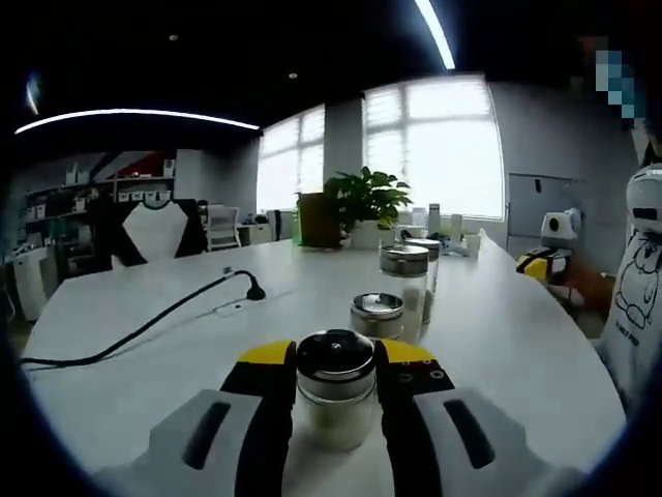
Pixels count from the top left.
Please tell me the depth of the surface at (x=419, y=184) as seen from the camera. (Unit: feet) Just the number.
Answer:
7.7
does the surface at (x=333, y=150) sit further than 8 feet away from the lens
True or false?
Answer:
true
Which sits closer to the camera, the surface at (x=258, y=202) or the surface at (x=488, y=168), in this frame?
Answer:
surface at (x=488, y=168)
